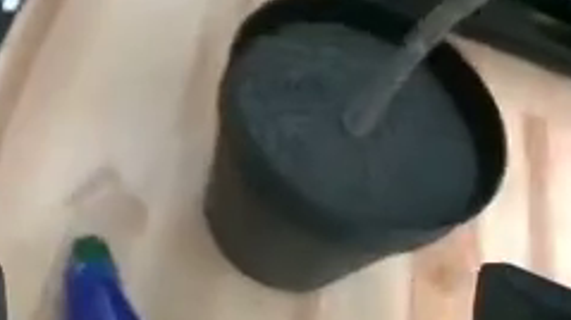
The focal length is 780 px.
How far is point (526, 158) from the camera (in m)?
0.456
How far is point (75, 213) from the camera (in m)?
0.359
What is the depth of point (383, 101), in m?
0.302
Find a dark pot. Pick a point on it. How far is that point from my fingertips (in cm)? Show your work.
Where the fingertips would meet: pixel (262, 296), depth ≈ 10.9 cm
Dark pot: pixel (361, 168), depth ≈ 30.6 cm
Ahead = object depth - fingertip depth = 30.6 - 10.9 = 19.7 cm
Right of the fingertips ≈ 5.8 cm
Down from the fingertips ≈ -1.7 cm
Straight-line distance = sqrt(ahead^2 + right^2 + down^2) = sqrt(19.7^2 + 5.8^2 + (-1.7)^2) = 20.6 cm
